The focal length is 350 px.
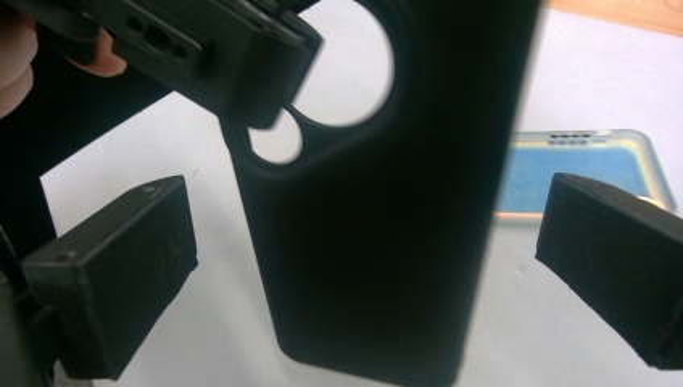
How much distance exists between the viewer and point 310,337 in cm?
13.4

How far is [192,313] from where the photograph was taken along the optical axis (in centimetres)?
24.1

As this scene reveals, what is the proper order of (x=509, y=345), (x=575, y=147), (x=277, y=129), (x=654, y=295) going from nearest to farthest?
(x=654, y=295) → (x=509, y=345) → (x=575, y=147) → (x=277, y=129)

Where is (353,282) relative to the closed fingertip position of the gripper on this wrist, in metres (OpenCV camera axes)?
(-0.005, 0.020, 0.001)

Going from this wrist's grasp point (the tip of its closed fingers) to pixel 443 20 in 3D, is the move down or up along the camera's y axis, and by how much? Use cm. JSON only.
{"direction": "up", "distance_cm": 4.3}

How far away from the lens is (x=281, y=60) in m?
0.074

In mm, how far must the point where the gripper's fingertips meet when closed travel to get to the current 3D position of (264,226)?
33

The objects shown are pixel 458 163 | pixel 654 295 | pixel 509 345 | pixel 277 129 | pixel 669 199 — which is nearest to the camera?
pixel 654 295

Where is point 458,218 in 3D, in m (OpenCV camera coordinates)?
(0.032, 0.006, 0.093)

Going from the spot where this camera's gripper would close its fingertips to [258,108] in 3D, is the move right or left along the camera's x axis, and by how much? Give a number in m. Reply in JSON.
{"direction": "left", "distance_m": 0.027}

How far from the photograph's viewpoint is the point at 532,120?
0.880 ft

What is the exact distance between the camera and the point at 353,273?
0.365 feet

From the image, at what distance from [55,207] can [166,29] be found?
1.242 feet

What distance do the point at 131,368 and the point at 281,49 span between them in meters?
0.246

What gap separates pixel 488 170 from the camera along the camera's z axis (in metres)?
0.085

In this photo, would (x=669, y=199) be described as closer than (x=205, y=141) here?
Yes

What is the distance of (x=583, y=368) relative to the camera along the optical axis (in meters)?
0.170

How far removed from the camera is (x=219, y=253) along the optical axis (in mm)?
265

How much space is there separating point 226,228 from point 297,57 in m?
0.225

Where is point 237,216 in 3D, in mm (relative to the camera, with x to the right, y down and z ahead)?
(-83, 18, 283)

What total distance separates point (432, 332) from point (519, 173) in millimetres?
169

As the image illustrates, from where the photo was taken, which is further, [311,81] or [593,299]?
[311,81]

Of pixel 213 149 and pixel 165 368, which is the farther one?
pixel 213 149

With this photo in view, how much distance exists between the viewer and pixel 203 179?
31.9cm

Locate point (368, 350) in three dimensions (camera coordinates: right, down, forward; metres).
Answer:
(0.010, 0.058, 0.129)

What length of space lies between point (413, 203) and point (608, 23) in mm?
348

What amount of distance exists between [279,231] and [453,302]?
0.058m
